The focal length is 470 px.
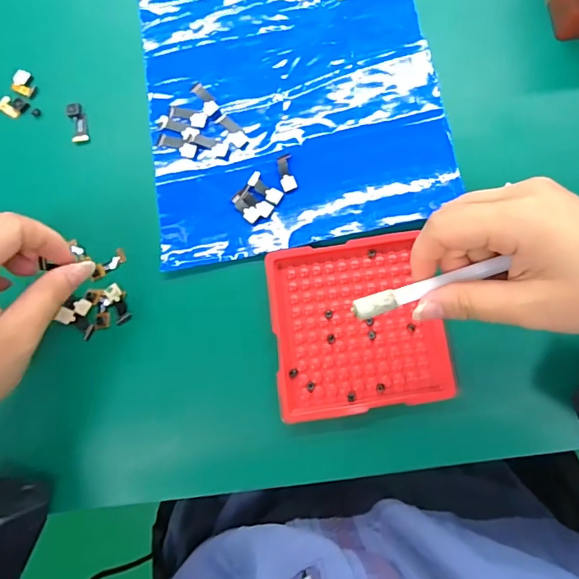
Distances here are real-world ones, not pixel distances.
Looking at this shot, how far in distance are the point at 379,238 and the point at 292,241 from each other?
55mm

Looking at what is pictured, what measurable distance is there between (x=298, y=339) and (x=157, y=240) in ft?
0.37

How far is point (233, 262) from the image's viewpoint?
0.982ft

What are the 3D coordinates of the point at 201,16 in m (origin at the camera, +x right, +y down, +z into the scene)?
(-0.061, -0.196, 0.328)

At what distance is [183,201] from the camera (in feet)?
1.03

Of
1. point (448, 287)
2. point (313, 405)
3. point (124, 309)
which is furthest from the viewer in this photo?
point (124, 309)

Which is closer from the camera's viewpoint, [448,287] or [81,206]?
[448,287]

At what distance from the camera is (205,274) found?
11.93 inches

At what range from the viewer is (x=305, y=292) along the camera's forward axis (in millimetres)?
293

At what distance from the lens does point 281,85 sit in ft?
1.02

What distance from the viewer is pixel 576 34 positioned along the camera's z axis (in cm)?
26.8

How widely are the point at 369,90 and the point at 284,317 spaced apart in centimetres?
16.1

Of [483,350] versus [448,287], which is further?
[483,350]

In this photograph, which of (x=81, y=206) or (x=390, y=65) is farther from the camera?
(x=81, y=206)

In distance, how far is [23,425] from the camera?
0.32 metres

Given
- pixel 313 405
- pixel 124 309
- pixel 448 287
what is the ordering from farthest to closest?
pixel 124 309
pixel 313 405
pixel 448 287

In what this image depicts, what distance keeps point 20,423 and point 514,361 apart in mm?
297

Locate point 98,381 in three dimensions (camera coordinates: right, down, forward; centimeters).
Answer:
(-11.1, 5.2, 31.1)

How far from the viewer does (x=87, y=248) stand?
32.0cm

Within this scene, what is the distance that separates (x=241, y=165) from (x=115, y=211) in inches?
3.42

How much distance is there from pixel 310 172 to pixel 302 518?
0.21 metres

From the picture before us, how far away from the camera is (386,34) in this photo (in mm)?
299

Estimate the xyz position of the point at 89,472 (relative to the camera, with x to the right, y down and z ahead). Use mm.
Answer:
(-111, 102, 304)
